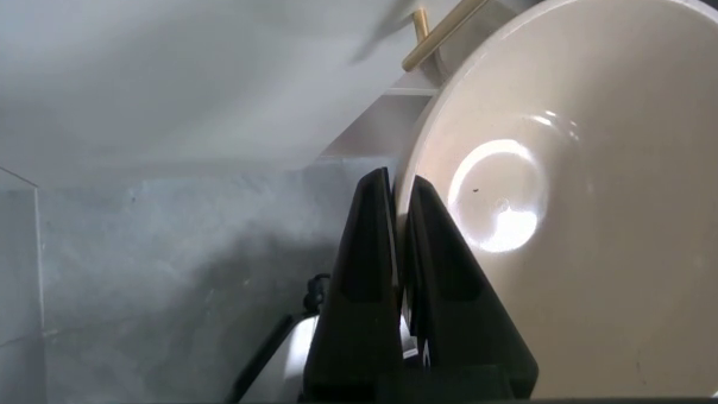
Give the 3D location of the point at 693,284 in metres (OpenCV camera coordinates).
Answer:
(0.142, 0.035, 0.159)

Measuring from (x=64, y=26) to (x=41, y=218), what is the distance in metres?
0.561

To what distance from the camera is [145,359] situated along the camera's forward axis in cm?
66.3

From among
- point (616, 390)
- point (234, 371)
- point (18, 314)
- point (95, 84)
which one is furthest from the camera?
point (234, 371)

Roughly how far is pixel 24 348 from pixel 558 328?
70.3cm

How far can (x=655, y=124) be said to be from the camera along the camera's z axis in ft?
0.531

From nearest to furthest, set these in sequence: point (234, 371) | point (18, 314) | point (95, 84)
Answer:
1. point (95, 84)
2. point (18, 314)
3. point (234, 371)

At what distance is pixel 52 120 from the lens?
331 mm

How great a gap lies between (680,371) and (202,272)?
2.314 ft

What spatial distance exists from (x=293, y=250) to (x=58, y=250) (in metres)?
0.388

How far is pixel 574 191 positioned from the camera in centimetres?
18.6

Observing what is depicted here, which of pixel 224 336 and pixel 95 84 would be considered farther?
pixel 224 336

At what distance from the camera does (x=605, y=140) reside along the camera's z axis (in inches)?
6.90

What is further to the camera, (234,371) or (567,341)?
(234,371)

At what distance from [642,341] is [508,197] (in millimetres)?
84

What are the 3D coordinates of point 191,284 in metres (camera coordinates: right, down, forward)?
(-0.302, 0.150, 0.707)

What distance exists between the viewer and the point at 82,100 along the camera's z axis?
0.302m

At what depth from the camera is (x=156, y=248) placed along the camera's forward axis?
691 mm

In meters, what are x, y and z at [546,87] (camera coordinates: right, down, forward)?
(0.079, -0.049, 0.162)

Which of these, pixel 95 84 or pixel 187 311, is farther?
pixel 187 311

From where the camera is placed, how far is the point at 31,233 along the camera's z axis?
61.1 cm

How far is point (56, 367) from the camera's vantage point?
61.6cm
